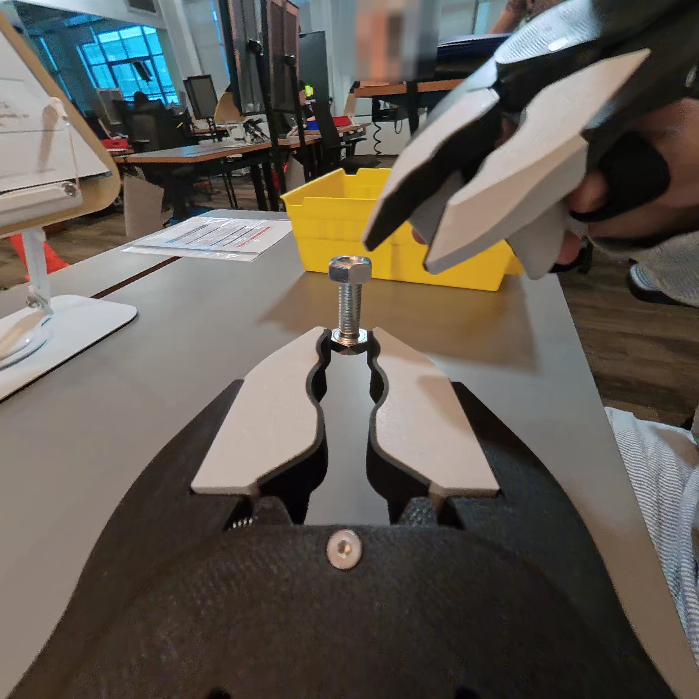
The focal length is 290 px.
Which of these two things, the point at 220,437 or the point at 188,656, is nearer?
the point at 188,656

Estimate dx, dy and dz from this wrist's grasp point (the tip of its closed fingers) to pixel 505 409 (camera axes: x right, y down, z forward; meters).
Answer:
(0.121, 0.055, 0.081)

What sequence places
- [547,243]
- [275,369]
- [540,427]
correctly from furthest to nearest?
[540,427], [547,243], [275,369]

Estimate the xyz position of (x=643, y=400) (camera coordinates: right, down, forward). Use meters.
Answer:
(1.109, 0.193, 1.107)

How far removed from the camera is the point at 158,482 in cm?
6.4

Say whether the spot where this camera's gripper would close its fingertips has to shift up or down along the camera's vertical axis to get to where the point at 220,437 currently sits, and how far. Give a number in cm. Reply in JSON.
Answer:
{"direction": "down", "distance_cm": 3.2}

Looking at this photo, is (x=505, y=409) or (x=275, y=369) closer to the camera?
(x=275, y=369)

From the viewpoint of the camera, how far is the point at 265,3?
0.954m

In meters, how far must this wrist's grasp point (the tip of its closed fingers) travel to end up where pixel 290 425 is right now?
0.074

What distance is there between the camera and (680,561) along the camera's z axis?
0.204m

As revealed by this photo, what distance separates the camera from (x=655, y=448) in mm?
266

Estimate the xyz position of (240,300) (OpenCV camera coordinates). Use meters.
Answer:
(-0.143, -0.064, 0.383)

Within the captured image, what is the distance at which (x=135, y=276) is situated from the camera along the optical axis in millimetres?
462

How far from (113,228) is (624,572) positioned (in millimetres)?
4545

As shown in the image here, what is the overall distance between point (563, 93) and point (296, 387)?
0.137m

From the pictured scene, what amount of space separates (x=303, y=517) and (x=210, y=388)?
0.145 meters

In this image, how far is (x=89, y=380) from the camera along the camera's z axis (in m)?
0.277

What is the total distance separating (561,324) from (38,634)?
43.2 cm

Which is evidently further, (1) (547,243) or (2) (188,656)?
(1) (547,243)

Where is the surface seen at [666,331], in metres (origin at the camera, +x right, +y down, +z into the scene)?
(1.526, -0.085, 1.412)

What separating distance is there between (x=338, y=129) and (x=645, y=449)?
4.410m

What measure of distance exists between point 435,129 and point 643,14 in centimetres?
7.1

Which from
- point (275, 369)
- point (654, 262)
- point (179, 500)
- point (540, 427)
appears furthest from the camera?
point (540, 427)

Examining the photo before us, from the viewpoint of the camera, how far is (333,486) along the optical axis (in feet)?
0.610

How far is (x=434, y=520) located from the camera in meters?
0.058

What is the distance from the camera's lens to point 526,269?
126mm

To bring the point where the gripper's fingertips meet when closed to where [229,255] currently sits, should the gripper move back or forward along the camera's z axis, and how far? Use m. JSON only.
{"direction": "forward", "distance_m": 0.364}
